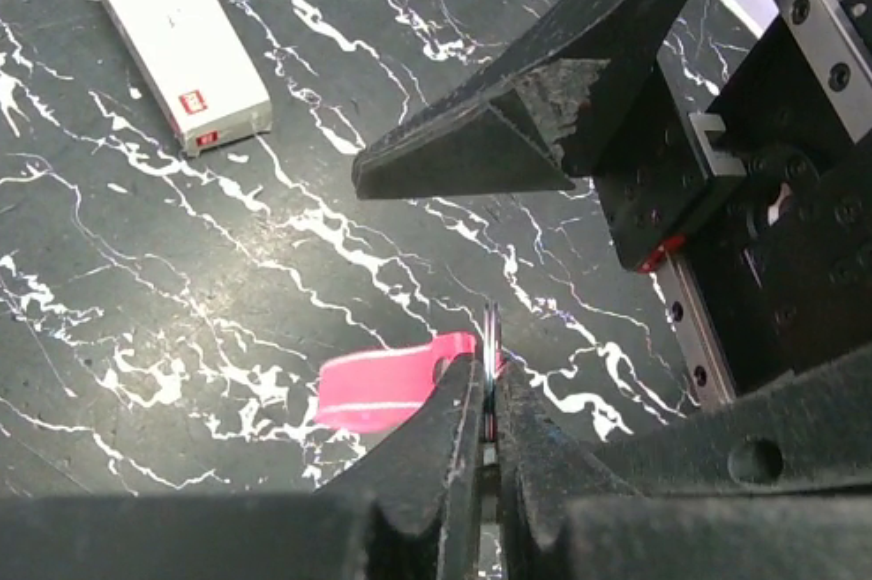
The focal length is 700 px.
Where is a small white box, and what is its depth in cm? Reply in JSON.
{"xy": [163, 6], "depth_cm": 38.7}
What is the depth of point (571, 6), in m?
0.176
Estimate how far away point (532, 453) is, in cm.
8.8
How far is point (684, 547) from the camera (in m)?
0.032
